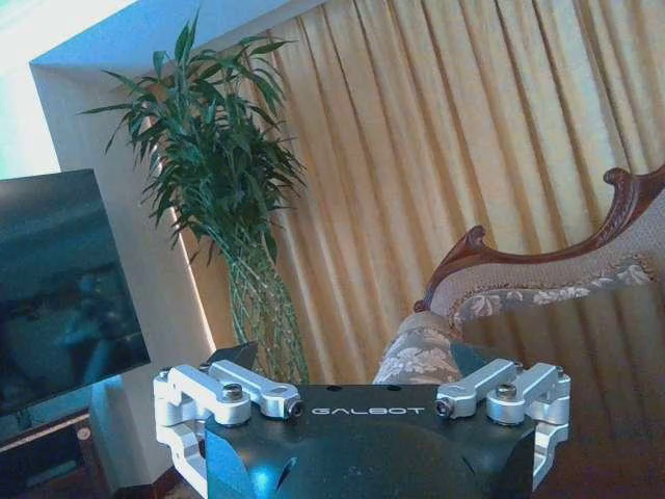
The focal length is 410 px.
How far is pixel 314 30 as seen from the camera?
2376mm

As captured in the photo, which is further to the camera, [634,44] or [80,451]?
[634,44]

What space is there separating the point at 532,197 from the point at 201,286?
208.5cm

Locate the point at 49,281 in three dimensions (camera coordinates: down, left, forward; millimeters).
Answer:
(112, 1215, 1731)

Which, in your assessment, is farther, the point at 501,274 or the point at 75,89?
the point at 75,89

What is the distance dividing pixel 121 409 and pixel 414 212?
1.859 meters

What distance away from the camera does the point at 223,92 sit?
2.115 m

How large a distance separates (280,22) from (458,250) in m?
1.732

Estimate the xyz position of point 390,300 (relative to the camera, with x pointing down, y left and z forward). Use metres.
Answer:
(0.274, -0.334, 2.438)

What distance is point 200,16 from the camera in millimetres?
2026

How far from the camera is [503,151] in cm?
216.3

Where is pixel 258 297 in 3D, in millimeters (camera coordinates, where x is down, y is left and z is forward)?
(196, 347, 1875)

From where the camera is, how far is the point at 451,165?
223.5 cm

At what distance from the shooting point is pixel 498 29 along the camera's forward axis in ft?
6.914

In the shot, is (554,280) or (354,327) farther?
(354,327)

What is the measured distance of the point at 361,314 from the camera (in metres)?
2.465

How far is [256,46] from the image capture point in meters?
2.390

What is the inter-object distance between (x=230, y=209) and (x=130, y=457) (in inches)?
54.16

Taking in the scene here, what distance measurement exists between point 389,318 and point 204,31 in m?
1.897

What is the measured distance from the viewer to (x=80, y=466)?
1.588 meters

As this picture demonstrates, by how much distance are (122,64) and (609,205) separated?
265.1cm
